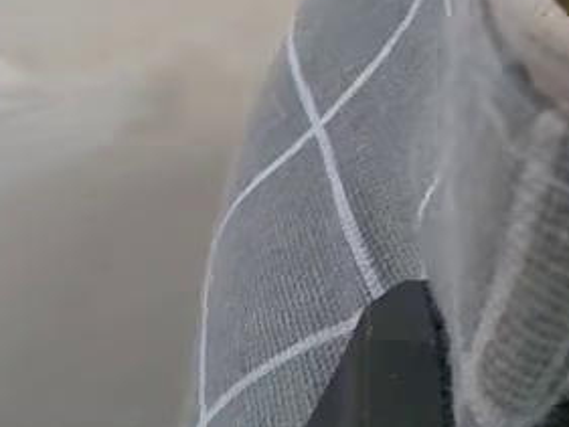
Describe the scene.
A close-up view shows grey knitted fabric with thin white crossing lines, filling much of the right side. A dark gripper tip is pressed against it near the bottom. The left side is a blurry, plain beige-grey background.
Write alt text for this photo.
Close-up of a dark gripper tip against grey fabric with white crisscross lines.
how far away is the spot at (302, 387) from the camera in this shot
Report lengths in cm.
10.5 centimetres
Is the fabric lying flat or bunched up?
The fabric is bunched up and curved rather than lying flat.
